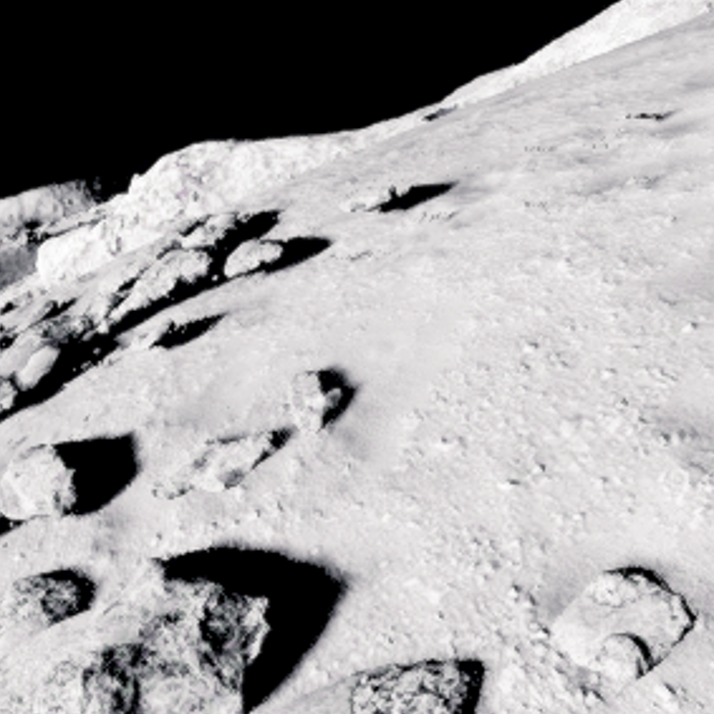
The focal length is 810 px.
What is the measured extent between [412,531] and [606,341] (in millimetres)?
1737

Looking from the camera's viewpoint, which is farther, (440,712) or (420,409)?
(420,409)

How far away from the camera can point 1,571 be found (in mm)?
6500

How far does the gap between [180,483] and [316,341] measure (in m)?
1.73

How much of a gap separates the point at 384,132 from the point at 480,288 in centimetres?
1111

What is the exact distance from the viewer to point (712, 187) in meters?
6.30

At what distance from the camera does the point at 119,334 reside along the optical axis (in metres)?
10.5

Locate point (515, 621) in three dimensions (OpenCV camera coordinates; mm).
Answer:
(713, 1231, 4078)

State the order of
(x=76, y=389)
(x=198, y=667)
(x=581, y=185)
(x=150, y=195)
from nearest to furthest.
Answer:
1. (x=198, y=667)
2. (x=581, y=185)
3. (x=76, y=389)
4. (x=150, y=195)

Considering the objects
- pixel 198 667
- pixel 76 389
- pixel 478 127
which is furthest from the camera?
pixel 478 127

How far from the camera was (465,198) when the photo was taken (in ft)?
28.6

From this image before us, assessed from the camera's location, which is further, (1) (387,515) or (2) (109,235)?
(2) (109,235)

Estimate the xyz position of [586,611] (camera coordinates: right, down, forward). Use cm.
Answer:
(99, 112, 391)

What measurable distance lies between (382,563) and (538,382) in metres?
1.55

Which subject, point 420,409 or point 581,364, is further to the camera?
point 420,409

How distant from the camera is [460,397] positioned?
18.2 feet

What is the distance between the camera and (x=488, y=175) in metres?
9.08

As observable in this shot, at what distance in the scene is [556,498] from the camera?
4.56 m

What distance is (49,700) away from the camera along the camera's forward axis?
423 cm

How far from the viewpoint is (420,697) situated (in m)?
3.84

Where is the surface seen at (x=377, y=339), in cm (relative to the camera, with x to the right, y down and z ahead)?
(12, -16, 658)

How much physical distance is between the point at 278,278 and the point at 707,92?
4.74 m

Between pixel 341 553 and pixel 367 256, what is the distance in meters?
4.18
